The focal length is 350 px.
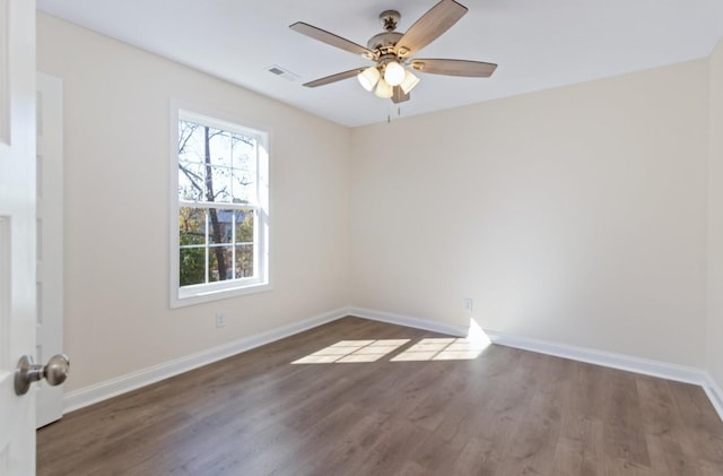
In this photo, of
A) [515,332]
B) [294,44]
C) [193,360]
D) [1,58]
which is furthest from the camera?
[515,332]

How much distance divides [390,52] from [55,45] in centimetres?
210

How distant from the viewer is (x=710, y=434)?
2.11 meters

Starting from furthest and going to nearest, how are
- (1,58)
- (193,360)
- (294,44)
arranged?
(193,360) > (294,44) > (1,58)

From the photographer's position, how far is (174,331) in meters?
2.89

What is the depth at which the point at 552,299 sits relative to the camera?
3.34m

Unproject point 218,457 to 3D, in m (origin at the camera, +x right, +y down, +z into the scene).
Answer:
(-0.77, 1.19, 1.90)

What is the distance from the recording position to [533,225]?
3.44 m

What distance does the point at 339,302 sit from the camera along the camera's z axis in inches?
183

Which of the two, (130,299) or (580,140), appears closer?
(130,299)

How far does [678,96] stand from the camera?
279cm

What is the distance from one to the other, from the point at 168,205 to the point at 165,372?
1.34m

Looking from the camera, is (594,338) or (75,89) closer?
(75,89)

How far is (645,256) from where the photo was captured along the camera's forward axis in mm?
2926

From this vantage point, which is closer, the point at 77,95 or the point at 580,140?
the point at 77,95

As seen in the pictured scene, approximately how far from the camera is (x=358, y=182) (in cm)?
469

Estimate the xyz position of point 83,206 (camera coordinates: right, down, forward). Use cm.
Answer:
(-187, -21, 235)

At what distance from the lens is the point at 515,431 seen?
7.02ft

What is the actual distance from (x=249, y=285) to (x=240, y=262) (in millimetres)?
245

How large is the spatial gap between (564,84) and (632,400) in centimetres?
266

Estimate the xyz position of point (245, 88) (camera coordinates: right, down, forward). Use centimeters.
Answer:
(-111, -142, 335)

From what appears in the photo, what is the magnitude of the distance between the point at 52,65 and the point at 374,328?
360 centimetres

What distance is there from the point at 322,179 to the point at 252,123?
1.14m
